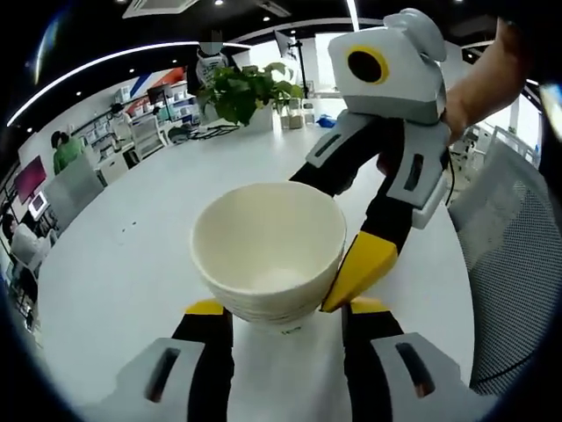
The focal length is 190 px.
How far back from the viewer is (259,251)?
0.117 metres

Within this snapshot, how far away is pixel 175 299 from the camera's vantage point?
17.7cm

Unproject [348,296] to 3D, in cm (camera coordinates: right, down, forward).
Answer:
(3.2, 4.5, 8.5)

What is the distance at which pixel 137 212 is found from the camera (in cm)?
34.5

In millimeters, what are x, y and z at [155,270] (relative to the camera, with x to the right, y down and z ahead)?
(-190, 88, 213)

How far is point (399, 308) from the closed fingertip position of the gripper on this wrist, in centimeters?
13.0

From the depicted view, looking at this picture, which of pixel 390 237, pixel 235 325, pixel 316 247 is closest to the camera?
pixel 390 237

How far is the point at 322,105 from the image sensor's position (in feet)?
3.696

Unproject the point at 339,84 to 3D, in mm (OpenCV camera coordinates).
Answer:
(38, -88, 105)

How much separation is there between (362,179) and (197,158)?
0.502 m

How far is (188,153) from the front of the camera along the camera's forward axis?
62.7 cm

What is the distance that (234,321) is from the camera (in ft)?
0.519

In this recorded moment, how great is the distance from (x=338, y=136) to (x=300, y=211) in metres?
0.071

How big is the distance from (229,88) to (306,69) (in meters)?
5.423

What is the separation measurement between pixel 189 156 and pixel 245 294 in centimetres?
67.3

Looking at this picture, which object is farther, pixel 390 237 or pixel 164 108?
pixel 164 108

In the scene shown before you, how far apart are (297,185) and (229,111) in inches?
25.30

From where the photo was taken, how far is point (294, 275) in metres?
0.114

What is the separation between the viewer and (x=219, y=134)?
2.516 feet

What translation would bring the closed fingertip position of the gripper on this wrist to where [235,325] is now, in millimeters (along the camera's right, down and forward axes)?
(-47, 64, 30)

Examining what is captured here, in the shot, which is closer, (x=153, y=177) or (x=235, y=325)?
(x=235, y=325)

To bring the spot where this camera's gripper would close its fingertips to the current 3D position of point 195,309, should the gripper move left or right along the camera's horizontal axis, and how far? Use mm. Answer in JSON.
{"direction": "left", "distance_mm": 46}

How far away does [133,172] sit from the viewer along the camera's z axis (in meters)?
0.629

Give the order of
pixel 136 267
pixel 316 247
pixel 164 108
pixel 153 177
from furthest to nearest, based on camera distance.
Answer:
pixel 164 108, pixel 153 177, pixel 136 267, pixel 316 247

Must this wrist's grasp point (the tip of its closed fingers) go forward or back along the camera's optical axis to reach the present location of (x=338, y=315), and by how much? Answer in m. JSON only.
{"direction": "forward", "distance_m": 0.029}

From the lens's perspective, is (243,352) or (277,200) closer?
(277,200)

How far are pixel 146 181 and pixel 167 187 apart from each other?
180 millimetres
